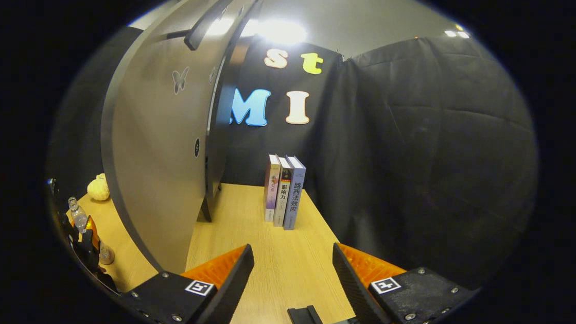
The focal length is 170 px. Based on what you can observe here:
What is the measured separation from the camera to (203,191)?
393 mm

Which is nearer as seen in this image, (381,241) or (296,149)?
(381,241)

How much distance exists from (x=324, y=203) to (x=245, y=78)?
1.067 metres

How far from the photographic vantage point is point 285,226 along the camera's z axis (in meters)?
0.532

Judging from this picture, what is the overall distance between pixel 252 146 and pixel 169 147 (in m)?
0.829

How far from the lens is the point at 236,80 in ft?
1.955

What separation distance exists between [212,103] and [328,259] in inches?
23.78

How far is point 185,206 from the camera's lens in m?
0.243

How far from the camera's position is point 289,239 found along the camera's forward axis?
49.0cm

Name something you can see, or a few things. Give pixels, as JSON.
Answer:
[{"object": "black bar handle", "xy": [212, 19]}]

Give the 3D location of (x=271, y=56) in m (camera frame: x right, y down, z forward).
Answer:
(-0.130, -0.916, 1.003)

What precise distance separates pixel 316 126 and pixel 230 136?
1.870 feet

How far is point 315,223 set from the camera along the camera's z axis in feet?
1.946

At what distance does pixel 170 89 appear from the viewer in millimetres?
135

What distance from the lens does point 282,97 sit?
1.038m

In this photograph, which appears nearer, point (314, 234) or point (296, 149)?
point (314, 234)

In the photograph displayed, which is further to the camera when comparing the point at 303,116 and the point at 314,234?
the point at 303,116

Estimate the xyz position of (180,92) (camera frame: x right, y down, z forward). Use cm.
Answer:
(-14.4, -11.0, 16.8)
